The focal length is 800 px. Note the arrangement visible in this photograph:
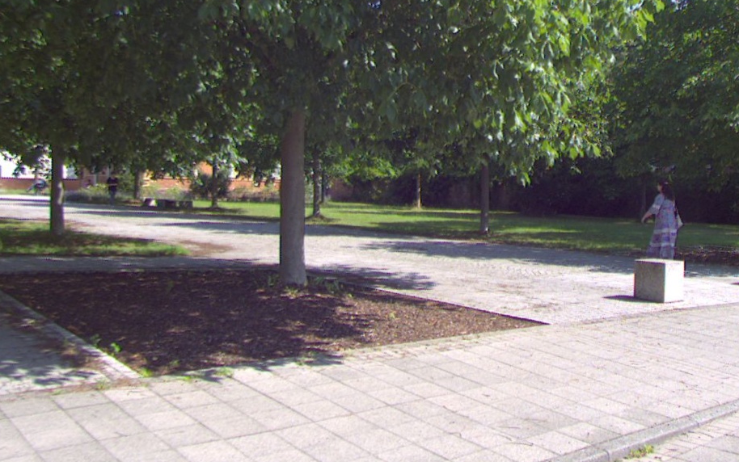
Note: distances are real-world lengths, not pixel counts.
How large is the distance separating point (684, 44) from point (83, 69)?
46.3 ft

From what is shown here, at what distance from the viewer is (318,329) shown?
284 inches

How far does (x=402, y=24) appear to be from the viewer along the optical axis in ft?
20.5

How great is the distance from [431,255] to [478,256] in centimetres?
86

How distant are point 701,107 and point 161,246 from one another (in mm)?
9915

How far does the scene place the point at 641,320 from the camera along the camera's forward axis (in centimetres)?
829

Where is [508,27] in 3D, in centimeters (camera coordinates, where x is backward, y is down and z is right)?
(-601, -150, 107)

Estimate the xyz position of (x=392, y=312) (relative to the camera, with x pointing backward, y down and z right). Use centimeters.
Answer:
(-836, 82, 25)

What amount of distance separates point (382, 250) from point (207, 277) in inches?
229

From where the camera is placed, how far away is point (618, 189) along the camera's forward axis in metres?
37.2

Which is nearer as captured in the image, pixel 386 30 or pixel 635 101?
pixel 386 30

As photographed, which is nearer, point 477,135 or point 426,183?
point 477,135

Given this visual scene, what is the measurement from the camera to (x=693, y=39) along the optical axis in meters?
17.4

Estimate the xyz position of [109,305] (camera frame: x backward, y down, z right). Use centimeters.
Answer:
(-801, 70, -252)

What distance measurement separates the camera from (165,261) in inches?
472

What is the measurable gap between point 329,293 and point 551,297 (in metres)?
2.70

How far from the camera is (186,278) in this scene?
9.34 meters

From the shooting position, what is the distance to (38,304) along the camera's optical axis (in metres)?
7.97

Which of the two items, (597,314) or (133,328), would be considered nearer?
(133,328)

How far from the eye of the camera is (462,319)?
324 inches

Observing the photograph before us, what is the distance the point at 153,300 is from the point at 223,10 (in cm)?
341

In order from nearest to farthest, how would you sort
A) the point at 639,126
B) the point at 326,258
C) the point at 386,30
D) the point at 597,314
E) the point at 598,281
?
the point at 386,30, the point at 597,314, the point at 598,281, the point at 326,258, the point at 639,126

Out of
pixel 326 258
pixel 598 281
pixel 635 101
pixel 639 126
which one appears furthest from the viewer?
pixel 635 101
